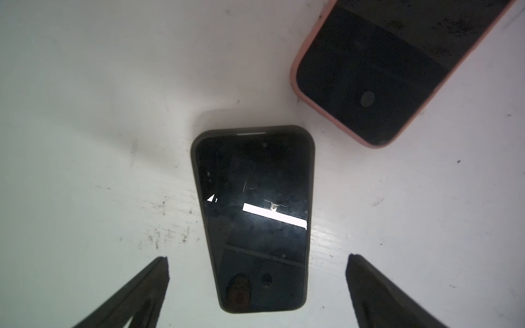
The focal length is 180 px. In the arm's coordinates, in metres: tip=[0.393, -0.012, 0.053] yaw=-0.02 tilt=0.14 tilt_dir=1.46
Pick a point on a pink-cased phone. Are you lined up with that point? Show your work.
Pink-cased phone: pixel (398, 65)
Spot straight below the gripper: (258, 221)
Gap right in the image ≈ 0.073 m
Gap up in the image ≈ 0.092 m
Image right, in the arm's axes = (cos(yaw), sin(yaw)) = (cos(-0.02), sin(-0.02)) = (1.000, -0.020)
Image up, in the arm's axes = (-sin(yaw), cos(yaw)) = (0.020, 1.000)
Move = gap right × image right + gap up × image up = 0.073 × (1.000, -0.020) + 0.092 × (0.020, 1.000) = (0.075, 0.091) m
New position = tip + move = (0.393, -0.012) + (0.075, 0.091) = (0.468, 0.079) m
Length of the move = √(0.075² + 0.091²) = 0.118 m
Lined up (within 0.02 m)? 0.118 ≥ 0.02, so no
